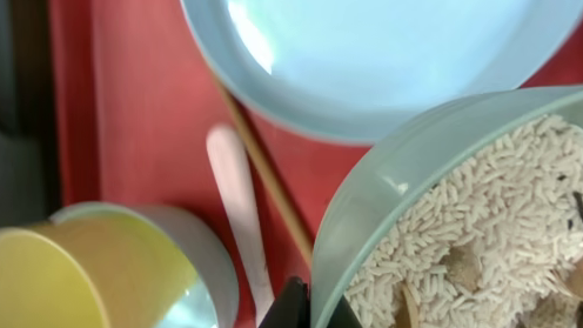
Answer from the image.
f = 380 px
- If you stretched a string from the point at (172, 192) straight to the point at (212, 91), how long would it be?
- Straight line: 6.7 centimeters.
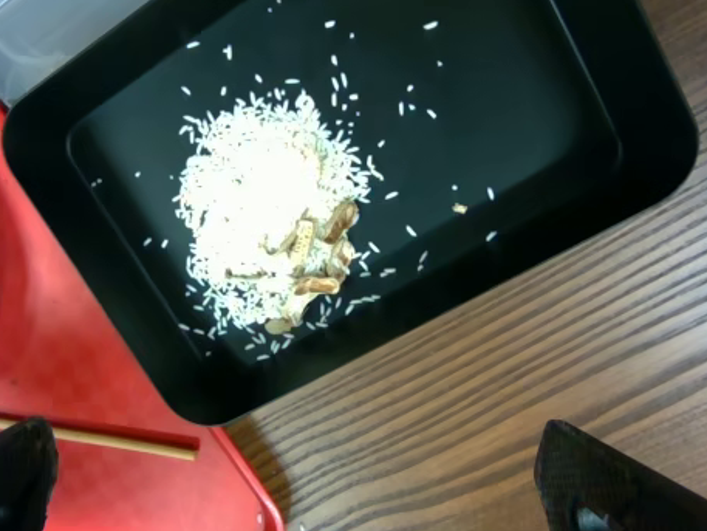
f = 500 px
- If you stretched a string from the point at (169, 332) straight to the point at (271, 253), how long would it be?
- Straight line: 7.6 centimeters.
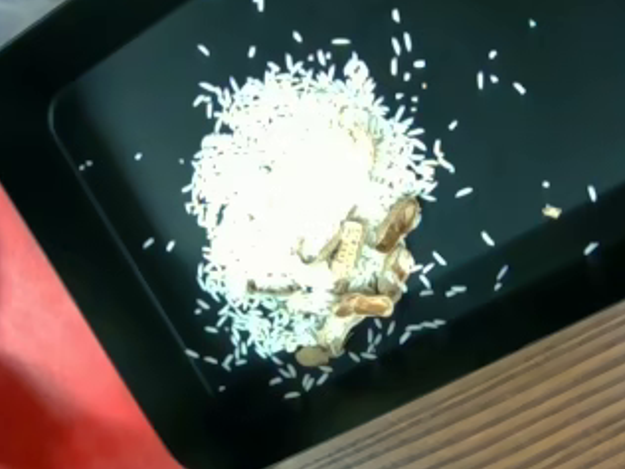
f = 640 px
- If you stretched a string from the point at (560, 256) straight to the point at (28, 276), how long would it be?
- Straight line: 23.2 centimeters.
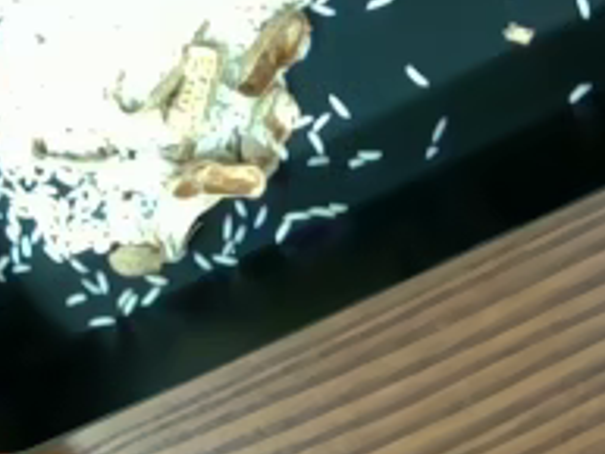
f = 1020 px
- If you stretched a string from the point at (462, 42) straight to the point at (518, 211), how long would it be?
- Straight line: 4.7 centimeters.
